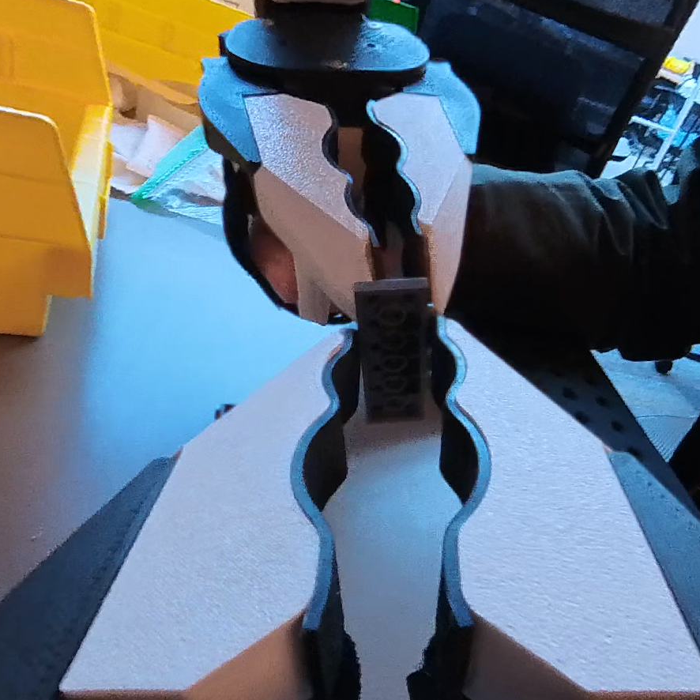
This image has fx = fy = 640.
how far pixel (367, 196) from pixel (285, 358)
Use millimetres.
It comes to 123 millimetres.
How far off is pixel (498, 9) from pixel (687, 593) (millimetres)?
1173 millimetres or so.
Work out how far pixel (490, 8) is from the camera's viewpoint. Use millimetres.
Its depth is about 1065 millimetres.
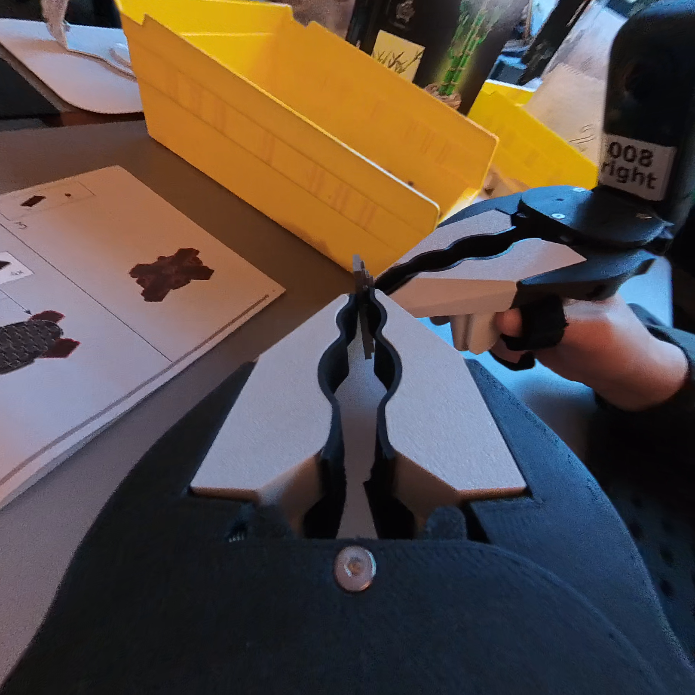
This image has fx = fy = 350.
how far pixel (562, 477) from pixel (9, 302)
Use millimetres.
It comes to 267 millimetres.
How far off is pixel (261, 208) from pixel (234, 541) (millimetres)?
298 millimetres or so.
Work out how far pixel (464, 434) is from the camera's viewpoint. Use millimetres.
Its depth is about 74 millimetres.
